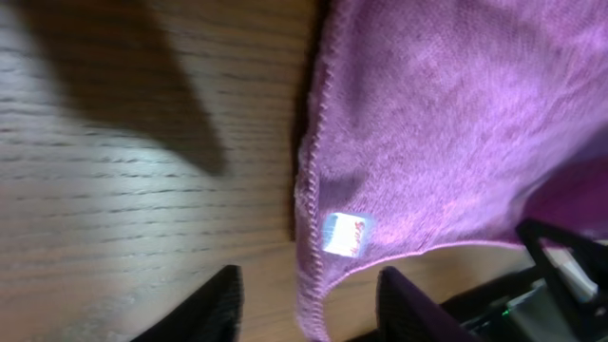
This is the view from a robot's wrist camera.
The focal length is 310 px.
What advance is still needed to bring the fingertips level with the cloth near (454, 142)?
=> Roughly 0.063 m ahead of the tips.
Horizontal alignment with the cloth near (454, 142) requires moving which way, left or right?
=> I'd say right.
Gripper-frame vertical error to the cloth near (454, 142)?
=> It's 0.021 m up.
